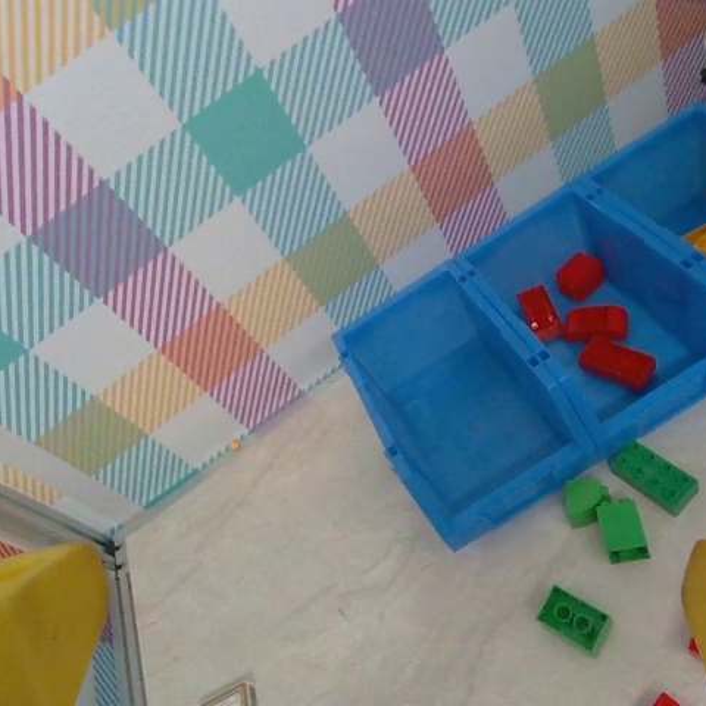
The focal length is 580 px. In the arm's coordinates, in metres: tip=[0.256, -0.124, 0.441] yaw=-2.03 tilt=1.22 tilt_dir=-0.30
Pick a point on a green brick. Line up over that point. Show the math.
Green brick: pixel (621, 525)
Going straight down, the gripper lands: below the image
Error right in the image ≈ 0.035 m
Error up in the image ≈ 0.171 m
Image right, in the arm's axes = (cos(yaw), sin(yaw)) = (cos(-2.03), sin(-2.03)) = (-0.443, -0.896)
Image up, in the arm's axes = (-sin(yaw), cos(yaw)) = (0.896, -0.443)
Move = error right × image right + error up × image up = 0.035 × (-0.443, -0.896) + 0.171 × (0.896, -0.443) = (0.138, -0.107) m
Goal = tip + move = (0.256, -0.124) + (0.138, -0.107) = (0.394, -0.231) m
Length of the move = √(0.138² + (-0.107)²) = 0.175 m
Lined up before the move (within 0.02 m)? 0.175 ≥ 0.02, so no
